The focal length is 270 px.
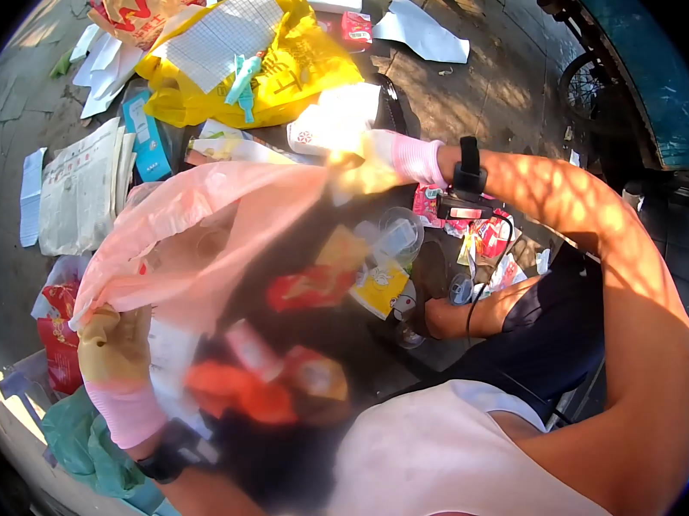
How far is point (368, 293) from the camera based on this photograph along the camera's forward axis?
0.596 metres

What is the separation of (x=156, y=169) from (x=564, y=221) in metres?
0.636

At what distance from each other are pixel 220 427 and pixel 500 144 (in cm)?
102.6

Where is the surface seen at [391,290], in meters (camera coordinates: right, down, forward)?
(0.111, 0.076, 0.616)

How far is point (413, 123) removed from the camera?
0.576m

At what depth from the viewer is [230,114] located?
16.04 inches

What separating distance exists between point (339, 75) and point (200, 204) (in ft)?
1.304

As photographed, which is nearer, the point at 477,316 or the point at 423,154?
the point at 423,154

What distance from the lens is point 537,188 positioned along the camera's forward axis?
21.3 centimetres

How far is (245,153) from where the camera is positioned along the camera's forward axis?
447 mm

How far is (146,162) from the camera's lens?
38.3cm

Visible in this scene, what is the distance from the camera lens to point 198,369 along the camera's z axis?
1.521 ft

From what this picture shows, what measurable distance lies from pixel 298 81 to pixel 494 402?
61.9 centimetres

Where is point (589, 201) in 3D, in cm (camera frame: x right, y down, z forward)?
(25.1, -6.3, 17.8)

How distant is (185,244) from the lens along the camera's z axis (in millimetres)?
415

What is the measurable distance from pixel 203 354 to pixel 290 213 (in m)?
0.376

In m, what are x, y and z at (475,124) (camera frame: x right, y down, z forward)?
(0.370, -0.386, 0.618)

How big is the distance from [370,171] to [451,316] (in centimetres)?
37.1

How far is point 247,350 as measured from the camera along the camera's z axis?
0.502 m
